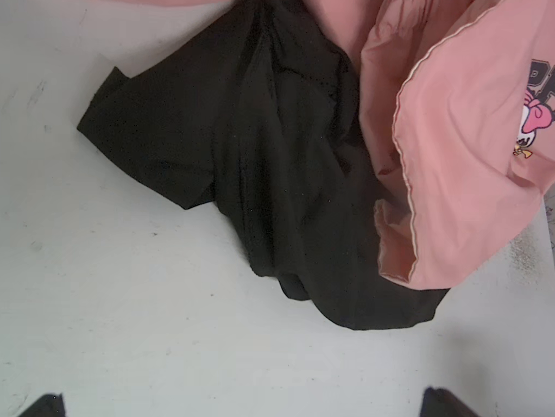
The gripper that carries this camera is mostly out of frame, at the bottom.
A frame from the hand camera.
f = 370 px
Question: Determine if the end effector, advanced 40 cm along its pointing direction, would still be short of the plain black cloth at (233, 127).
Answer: No

